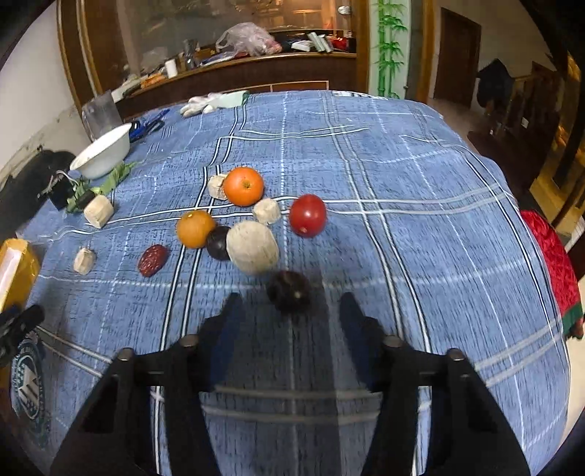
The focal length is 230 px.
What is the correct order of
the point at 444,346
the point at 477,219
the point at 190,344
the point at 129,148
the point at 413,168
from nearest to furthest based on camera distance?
the point at 190,344
the point at 444,346
the point at 477,219
the point at 413,168
the point at 129,148

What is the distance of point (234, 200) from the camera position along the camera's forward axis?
0.625ft

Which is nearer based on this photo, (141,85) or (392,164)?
(392,164)

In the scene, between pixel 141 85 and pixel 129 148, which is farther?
pixel 141 85

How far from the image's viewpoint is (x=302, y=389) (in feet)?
0.347

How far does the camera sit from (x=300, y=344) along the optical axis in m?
0.123

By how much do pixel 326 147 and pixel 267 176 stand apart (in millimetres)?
89

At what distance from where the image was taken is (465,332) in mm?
108

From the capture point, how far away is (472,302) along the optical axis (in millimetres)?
120

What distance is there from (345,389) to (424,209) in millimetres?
168

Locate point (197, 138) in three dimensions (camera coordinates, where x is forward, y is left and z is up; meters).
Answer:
(0.313, 0.147, 0.166)

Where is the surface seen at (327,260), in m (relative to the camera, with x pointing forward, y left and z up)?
(0.159, -0.027, -0.013)

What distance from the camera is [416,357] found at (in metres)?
0.065

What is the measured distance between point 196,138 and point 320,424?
0.382m

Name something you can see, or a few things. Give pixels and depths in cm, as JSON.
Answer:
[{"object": "pale ball", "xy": [252, 252], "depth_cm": 13.8}, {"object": "dark plum", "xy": [289, 296], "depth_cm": 12.6}, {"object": "table", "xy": [402, 220], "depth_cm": 17.7}]

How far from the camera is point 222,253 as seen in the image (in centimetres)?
15.8

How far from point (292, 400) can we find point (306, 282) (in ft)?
0.232

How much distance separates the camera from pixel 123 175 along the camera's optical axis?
0.272 metres
